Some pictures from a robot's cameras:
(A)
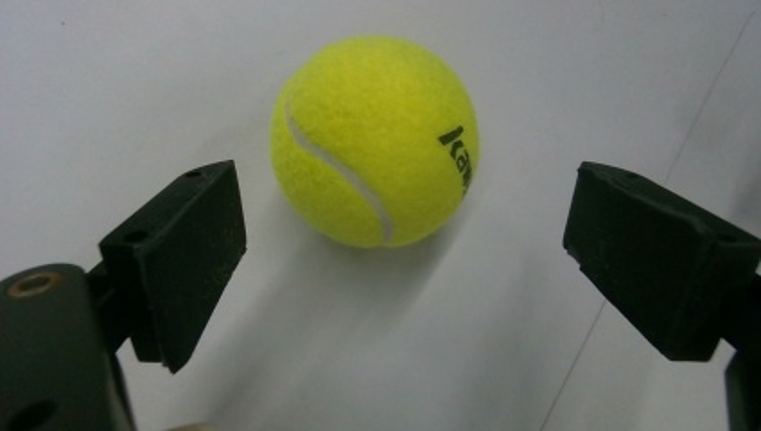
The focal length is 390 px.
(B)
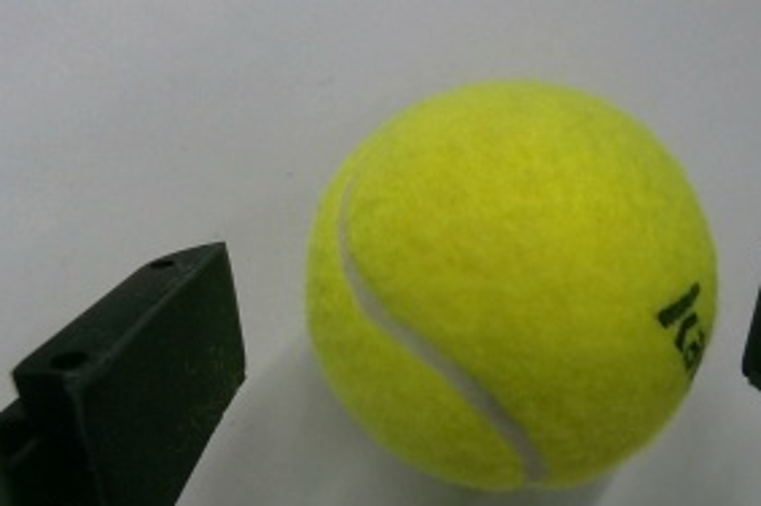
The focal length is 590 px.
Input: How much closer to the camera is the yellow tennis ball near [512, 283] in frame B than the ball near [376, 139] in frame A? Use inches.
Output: 1.1 inches
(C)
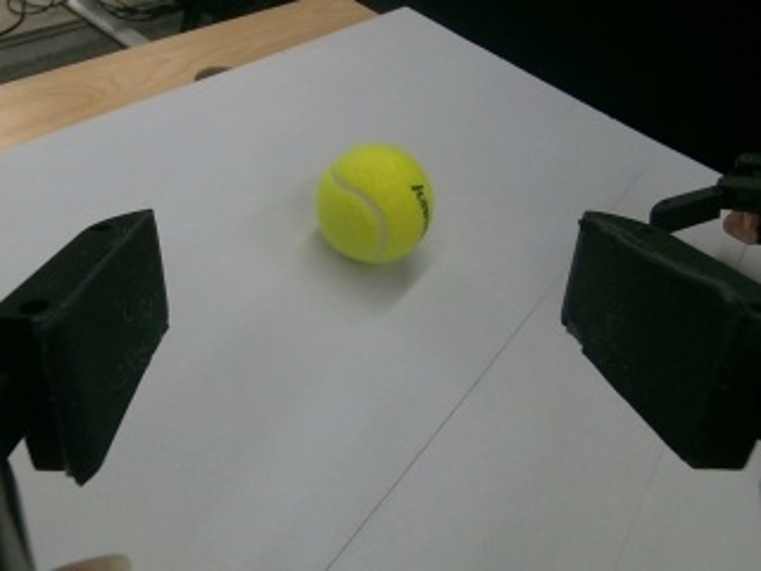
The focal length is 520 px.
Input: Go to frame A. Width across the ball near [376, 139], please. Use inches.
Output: ~2.4 inches
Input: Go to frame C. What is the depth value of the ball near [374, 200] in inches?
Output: ~10.4 inches
